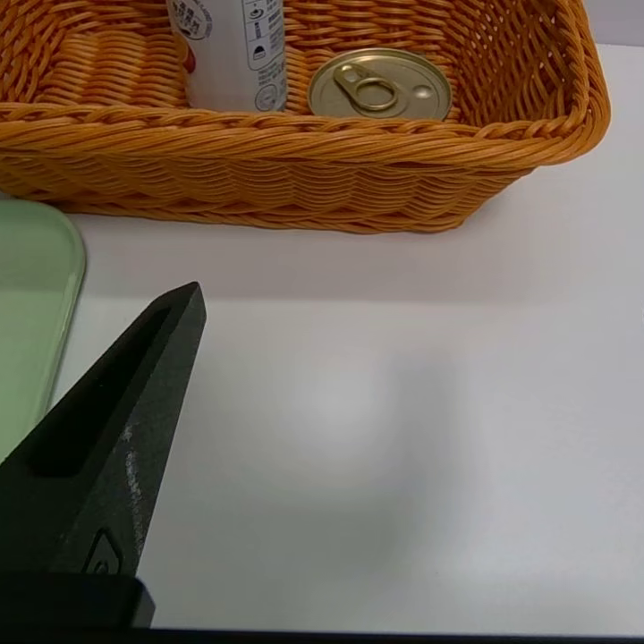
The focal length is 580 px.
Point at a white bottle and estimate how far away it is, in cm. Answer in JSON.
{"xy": [231, 29], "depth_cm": 24.4}
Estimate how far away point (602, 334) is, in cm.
28.1
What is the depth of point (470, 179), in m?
0.24
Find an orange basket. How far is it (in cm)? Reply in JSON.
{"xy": [24, 88], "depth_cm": 29.9}
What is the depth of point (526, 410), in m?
0.26
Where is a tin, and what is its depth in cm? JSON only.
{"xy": [378, 83], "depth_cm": 27.7}
